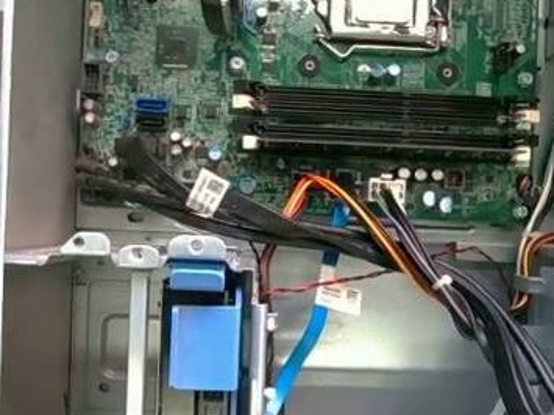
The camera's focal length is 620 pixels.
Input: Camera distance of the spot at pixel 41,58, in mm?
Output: 272
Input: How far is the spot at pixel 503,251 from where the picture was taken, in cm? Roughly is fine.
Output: 34
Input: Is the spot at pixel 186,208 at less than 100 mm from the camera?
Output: nope
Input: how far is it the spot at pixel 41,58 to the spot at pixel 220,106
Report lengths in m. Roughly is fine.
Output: 0.09
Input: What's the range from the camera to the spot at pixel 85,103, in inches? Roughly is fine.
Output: 13
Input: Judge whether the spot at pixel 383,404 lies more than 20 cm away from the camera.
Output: yep
